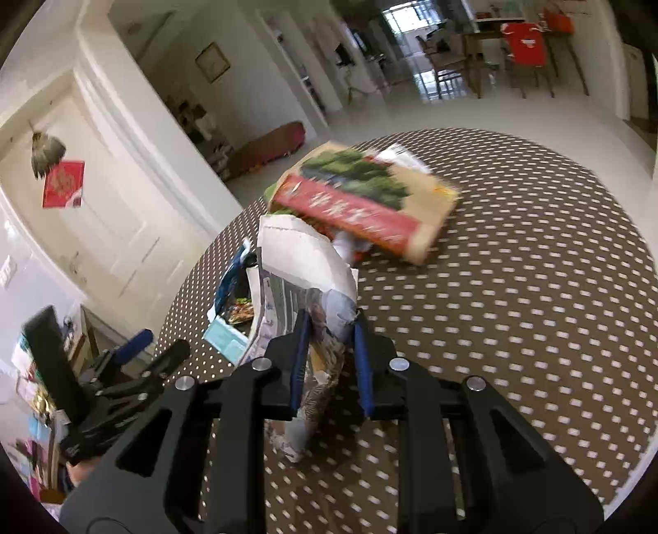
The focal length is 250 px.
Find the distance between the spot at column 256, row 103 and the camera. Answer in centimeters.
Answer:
Roughly 305.9 centimeters
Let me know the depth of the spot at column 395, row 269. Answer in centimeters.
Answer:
Roughly 20.5 centimeters
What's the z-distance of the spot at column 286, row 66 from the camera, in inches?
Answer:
Roughly 107.6 inches
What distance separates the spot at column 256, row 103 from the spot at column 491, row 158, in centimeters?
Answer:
Roughly 370.6 centimeters
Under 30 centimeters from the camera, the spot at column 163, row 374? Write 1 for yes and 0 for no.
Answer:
1
